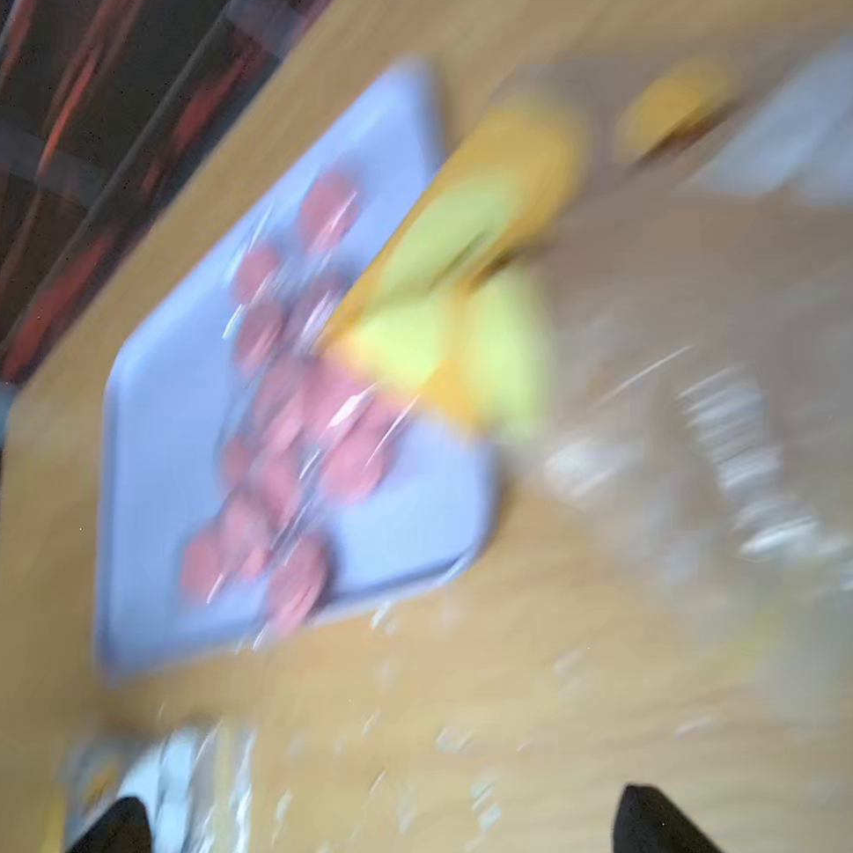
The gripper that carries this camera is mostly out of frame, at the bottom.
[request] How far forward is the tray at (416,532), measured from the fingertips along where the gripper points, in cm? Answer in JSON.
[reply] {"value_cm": 17.5}
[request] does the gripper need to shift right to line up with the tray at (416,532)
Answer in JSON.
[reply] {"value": true}
